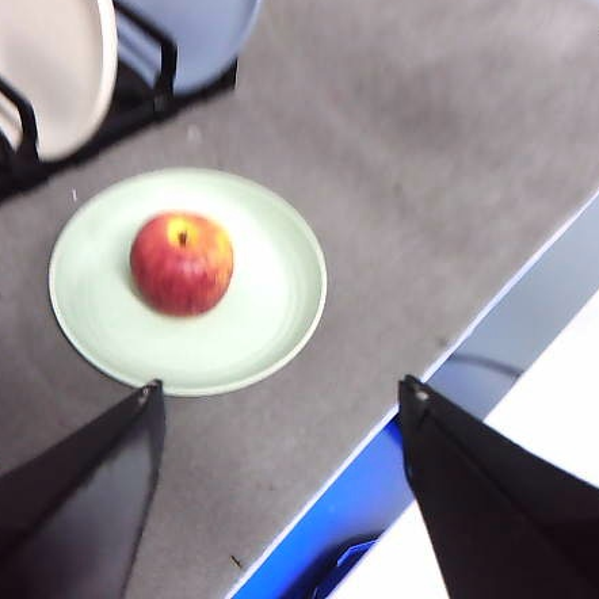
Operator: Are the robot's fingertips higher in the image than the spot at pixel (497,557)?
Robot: yes
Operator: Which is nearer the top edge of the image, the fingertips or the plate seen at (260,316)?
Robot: the plate seen at (260,316)
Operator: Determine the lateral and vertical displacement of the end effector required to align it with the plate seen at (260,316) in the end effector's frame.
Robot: 0.7 inches to the left; 4.7 inches down
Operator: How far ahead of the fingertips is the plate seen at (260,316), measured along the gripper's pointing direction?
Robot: 12.3 inches
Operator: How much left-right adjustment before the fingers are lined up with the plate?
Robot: 0.7 inches to the left
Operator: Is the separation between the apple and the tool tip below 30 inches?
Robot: yes
